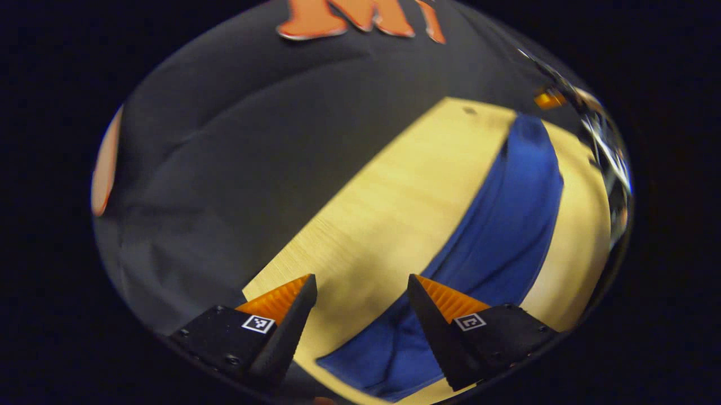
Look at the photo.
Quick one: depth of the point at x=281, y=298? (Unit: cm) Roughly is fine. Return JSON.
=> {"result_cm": 10}
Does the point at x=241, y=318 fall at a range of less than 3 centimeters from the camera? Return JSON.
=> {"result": false}
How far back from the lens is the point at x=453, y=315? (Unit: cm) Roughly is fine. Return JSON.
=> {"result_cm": 8}
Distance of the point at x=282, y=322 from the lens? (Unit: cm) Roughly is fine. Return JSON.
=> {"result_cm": 7}
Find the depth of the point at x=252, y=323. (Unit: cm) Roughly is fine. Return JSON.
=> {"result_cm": 6}
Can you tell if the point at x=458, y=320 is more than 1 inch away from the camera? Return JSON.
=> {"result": true}
